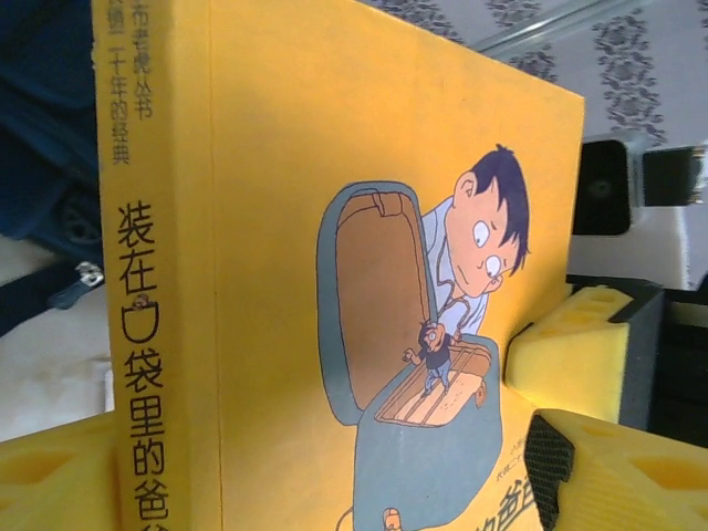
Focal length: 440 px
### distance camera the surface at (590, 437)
75 mm

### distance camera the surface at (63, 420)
271 mm

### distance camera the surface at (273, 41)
72 mm

